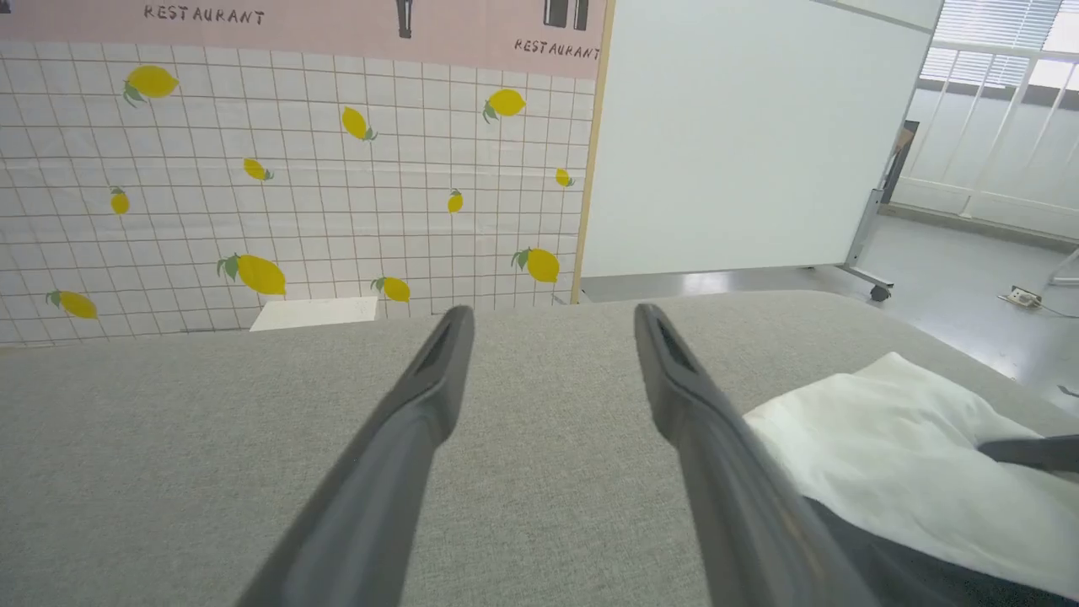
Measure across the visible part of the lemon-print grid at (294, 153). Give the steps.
Actual size ≈ 47.5 cm
Edge pixels: (292, 298), (297, 53)
Size in pixels = √((297 - 292)² + (298 - 53)²) = 245 px
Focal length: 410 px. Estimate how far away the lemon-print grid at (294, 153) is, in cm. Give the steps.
Depth = focal length × actual size / size in pixels = 410 × 47.5 / 245 = 79.5 cm
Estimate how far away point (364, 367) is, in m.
0.356
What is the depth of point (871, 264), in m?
1.822
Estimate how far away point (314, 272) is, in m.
0.871
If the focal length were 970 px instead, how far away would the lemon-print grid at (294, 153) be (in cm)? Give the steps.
Depth = focal length × actual size / size in pixels = 970 × 47.5 / 245 = 188.1 cm
